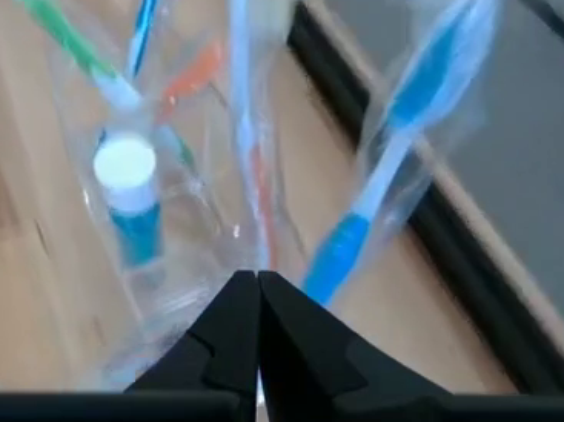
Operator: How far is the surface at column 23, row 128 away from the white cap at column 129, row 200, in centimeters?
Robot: Approx. 15.3 centimeters.
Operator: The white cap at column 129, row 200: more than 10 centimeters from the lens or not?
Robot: Yes.
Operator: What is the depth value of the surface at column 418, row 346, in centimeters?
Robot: Approx. 25.9 centimeters.
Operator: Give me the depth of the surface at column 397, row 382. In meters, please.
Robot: Approx. 0.064 meters.
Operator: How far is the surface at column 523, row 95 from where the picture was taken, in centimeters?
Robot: Approx. 155.6 centimeters.
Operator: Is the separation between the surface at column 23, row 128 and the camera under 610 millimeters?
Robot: Yes.
